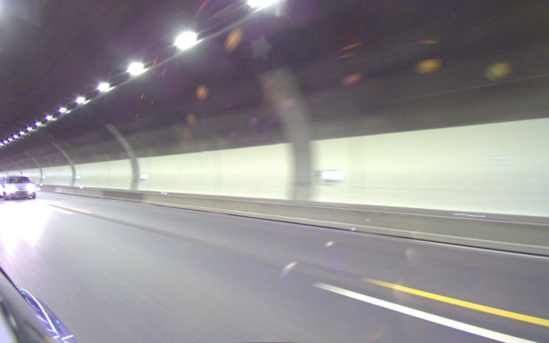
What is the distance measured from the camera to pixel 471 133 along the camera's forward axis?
991 cm

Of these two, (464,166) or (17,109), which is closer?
(464,166)

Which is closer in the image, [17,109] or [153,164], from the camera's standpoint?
[153,164]

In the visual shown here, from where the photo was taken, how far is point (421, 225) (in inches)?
241

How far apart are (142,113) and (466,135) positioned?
2003 centimetres

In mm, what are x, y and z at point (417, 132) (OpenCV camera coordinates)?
(5659, -1411, 10966)

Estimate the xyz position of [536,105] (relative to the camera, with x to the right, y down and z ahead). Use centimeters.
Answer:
(807, -191, 864)

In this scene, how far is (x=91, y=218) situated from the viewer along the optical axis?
10.5m

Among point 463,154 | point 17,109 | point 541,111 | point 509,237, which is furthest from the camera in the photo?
point 17,109

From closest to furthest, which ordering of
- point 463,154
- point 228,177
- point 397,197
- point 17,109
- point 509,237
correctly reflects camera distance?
point 509,237
point 463,154
point 397,197
point 228,177
point 17,109

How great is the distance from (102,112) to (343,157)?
2061 centimetres

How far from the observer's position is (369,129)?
39.7ft

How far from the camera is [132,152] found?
2695 centimetres

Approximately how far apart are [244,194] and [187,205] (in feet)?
18.7

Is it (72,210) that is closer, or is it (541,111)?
(541,111)

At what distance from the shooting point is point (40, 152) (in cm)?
4540

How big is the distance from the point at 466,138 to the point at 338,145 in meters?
4.94

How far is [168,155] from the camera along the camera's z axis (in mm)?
23165

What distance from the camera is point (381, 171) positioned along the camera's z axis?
39.8 feet

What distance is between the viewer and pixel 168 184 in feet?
77.3

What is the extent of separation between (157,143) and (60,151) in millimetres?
25908

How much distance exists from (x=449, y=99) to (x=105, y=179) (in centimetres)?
3427

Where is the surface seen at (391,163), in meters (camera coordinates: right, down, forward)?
(5.05, -0.29, 11.85)
